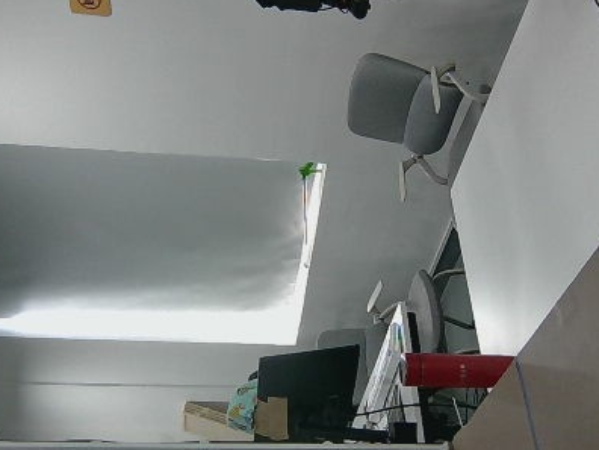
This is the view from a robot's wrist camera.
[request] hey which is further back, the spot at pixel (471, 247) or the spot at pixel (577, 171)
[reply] The spot at pixel (471, 247).
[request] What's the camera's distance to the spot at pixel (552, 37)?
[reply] 1.26 meters.
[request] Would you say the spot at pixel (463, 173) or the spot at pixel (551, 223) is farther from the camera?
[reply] The spot at pixel (463, 173).
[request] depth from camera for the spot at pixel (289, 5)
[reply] 1.28 meters.
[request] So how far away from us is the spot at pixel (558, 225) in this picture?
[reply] 1.20 meters.
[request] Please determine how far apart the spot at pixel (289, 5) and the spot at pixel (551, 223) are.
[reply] 0.62 meters.
